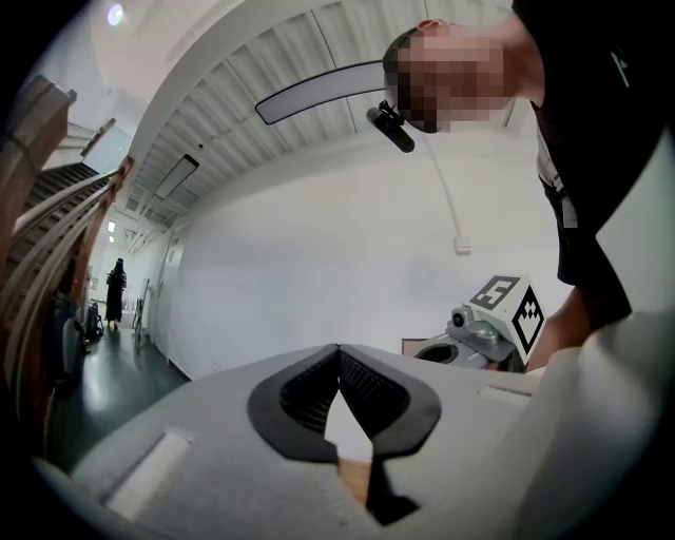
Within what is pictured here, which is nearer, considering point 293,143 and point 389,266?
point 389,266

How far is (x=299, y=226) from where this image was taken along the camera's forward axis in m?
1.170

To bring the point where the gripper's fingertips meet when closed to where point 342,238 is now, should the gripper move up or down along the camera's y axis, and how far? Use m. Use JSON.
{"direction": "up", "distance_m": 0.236}

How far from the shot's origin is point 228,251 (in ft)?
4.567

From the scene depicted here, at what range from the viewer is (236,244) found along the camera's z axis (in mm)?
1374

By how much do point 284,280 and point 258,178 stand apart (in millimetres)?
1347

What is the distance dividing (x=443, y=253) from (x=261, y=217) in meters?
1.471

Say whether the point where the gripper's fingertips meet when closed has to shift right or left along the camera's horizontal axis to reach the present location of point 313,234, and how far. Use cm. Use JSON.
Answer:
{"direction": "left", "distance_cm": 18.1}

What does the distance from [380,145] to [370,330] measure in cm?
147.5

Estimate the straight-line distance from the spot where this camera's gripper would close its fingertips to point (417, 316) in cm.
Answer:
79.4

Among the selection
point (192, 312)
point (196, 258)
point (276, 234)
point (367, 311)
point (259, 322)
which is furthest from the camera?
point (196, 258)

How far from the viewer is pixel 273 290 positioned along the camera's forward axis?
3.555 ft

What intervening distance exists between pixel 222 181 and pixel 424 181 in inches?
104.71

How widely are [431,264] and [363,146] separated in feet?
3.923

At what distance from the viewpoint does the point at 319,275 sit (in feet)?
3.279

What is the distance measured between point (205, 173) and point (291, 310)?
96.28 inches

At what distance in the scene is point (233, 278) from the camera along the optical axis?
126.1 centimetres

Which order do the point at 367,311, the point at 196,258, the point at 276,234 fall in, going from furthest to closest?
the point at 196,258, the point at 276,234, the point at 367,311

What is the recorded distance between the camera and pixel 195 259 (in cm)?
161.5

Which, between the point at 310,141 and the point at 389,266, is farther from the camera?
the point at 310,141

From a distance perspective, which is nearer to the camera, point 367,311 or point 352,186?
point 367,311

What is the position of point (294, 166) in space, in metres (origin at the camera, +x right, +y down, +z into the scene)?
(-0.444, -1.032, 1.439)

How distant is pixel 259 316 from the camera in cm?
106.2

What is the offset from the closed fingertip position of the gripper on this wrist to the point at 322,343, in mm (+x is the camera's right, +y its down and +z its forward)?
(-102, 394, 765)

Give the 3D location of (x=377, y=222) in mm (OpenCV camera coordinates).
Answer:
(247, -287, 979)

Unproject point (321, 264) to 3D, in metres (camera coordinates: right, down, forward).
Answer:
(-0.111, -0.018, 1.019)

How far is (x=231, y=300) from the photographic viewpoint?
1205 mm
